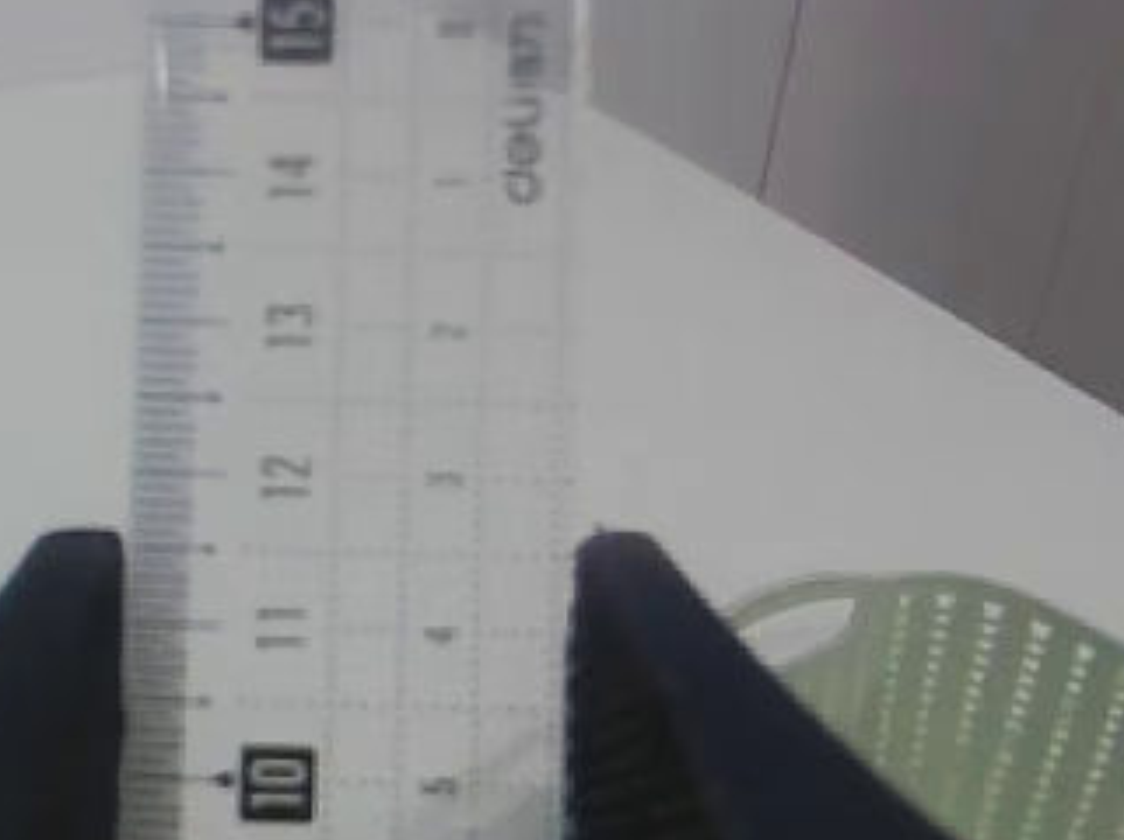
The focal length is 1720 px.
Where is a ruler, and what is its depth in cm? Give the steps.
Position in the image: (355, 411)
Opposite edges: (132, 526), (577, 527)
Size in pixels = sqrt((577 - 132)^2 + (527 - 526)^2) = 445 px
True size: about 3.0 cm
Distance = focal length * true size / size in pixels = 1720 * 3.0 / 445 = 11.6 cm
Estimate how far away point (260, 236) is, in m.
0.116
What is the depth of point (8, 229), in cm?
79.4
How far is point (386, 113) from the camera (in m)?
0.117
